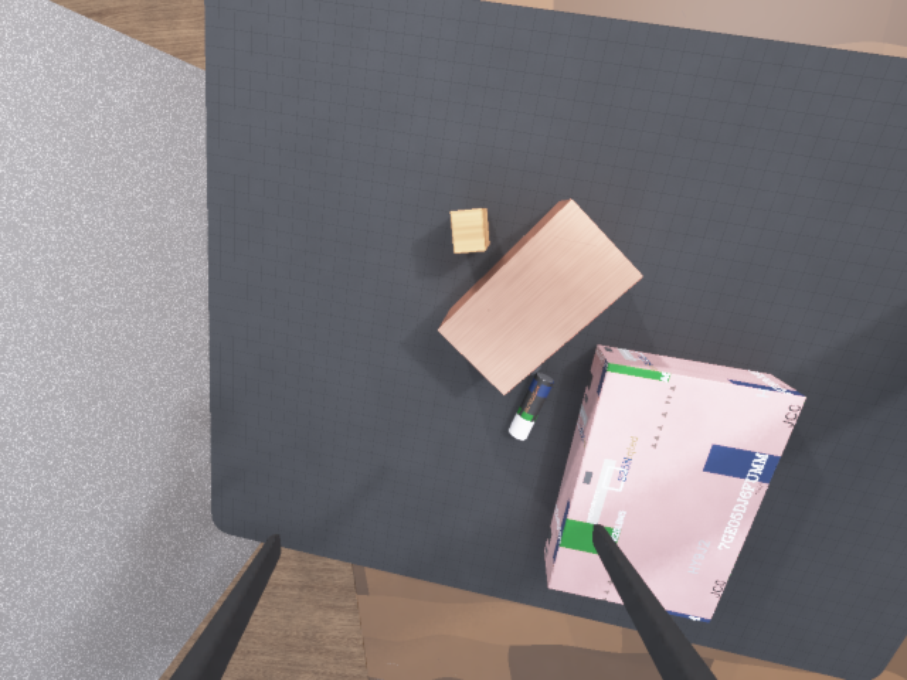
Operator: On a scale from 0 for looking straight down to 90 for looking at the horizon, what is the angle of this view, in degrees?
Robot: About 18°.
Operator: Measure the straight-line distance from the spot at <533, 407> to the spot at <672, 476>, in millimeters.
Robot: About 100 millimetres.
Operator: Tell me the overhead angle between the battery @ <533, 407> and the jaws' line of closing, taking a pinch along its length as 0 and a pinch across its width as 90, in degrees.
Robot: About 69°.
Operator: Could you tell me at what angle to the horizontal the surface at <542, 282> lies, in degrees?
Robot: About 0°.
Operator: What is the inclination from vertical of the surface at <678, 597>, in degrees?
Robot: About 90°.
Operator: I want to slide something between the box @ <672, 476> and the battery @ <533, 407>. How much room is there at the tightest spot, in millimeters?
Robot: About 24 millimetres.
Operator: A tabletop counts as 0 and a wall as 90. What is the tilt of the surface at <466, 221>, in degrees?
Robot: About 0°.
